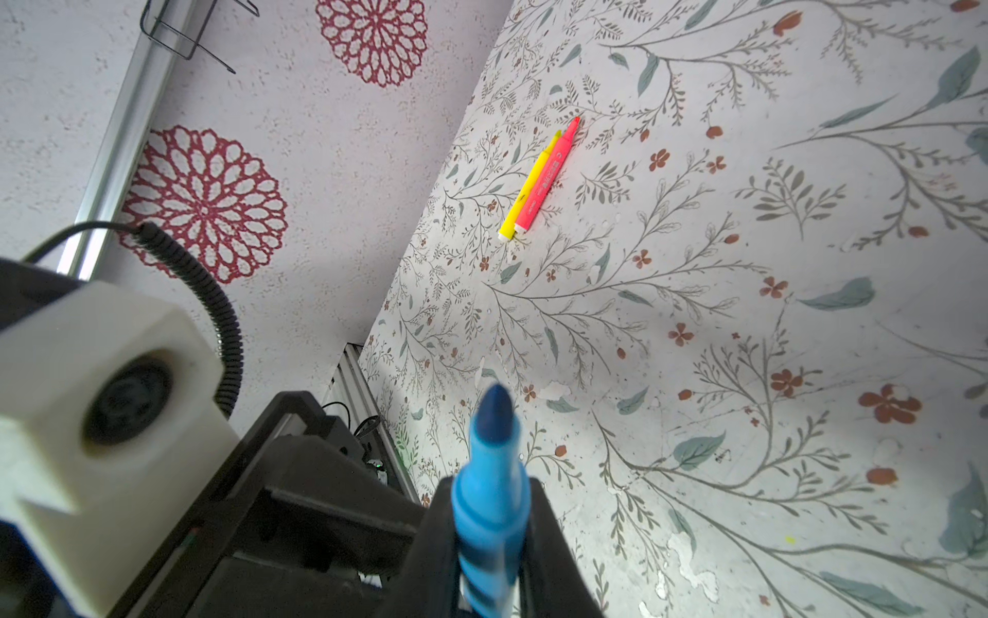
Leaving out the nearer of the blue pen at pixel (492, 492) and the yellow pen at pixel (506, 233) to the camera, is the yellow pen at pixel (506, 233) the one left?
Yes
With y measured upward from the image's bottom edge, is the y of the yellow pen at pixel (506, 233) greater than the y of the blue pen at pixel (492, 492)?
Yes
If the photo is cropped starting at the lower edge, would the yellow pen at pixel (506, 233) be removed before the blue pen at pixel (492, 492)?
No
